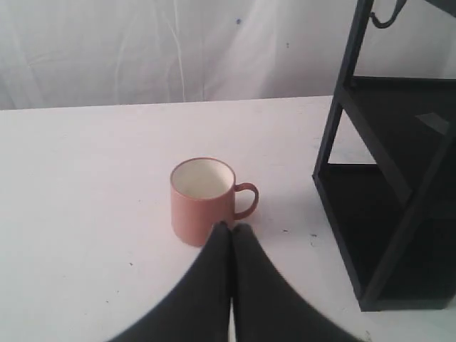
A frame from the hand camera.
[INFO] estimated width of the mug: 10.2 cm
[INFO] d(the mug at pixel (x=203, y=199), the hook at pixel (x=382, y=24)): 26.2 cm
